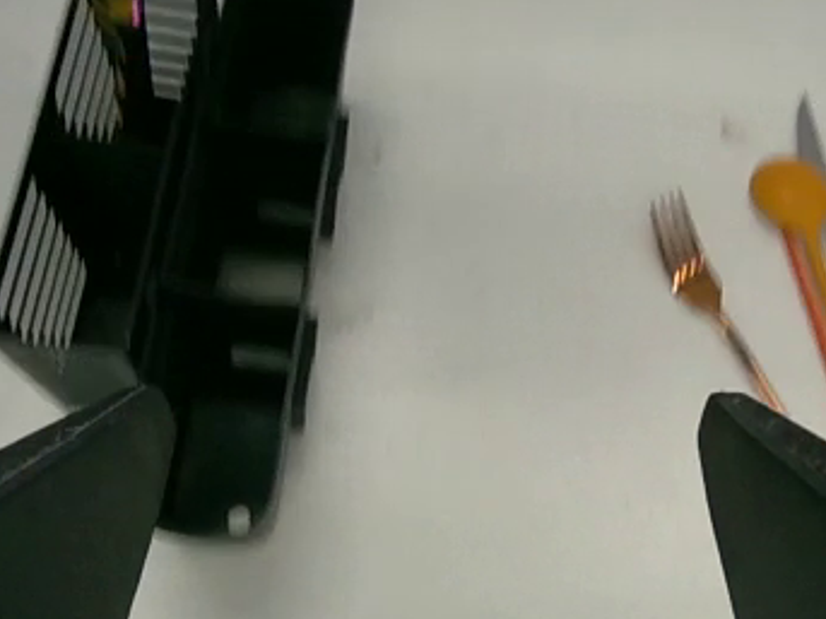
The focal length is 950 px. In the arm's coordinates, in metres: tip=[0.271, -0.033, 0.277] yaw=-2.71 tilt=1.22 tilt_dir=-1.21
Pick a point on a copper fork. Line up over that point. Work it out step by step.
Copper fork: at (697, 285)
Where the gripper would land: (339, 545)
Gap right in the image ≈ 0.170 m
Gap up in the image ≈ 0.129 m
Image right, in the arm's axes = (cos(yaw), sin(yaw)) = (cos(-2.71), sin(-2.71)) = (-0.908, -0.418)
Image up, in the arm's axes = (-sin(yaw), cos(yaw)) = (0.418, -0.908)
Move = gap right * image right + gap up * image up = 0.170 * (-0.908, -0.418) + 0.129 * (0.418, -0.908) = (-0.100, -0.188) m
Target = tip + move = (0.271, -0.033) + (-0.100, -0.188) = (0.171, -0.221) m
Length of the move = sqrt((-0.100)^2 + (-0.188)^2) = 0.213 m
Lined up before moving (within 0.02 m)? 0.213 >= 0.02, so no
